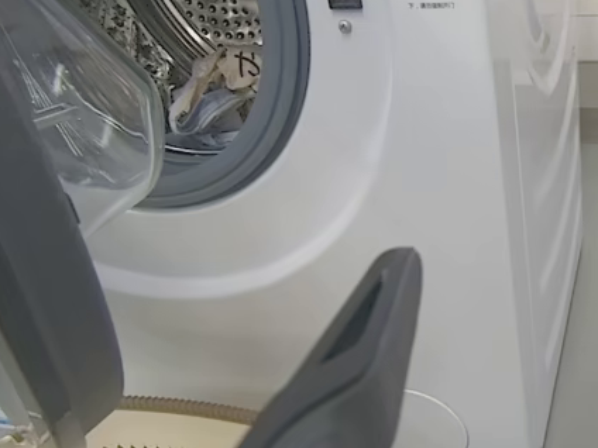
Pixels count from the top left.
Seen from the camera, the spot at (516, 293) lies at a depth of 0.483 meters.
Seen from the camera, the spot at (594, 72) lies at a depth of 1.071 meters.
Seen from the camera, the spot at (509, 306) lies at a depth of 0.478 meters.
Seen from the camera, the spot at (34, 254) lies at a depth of 0.295 meters.
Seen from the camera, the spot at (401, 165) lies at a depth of 0.456 meters.
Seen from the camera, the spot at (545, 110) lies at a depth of 0.538 meters.
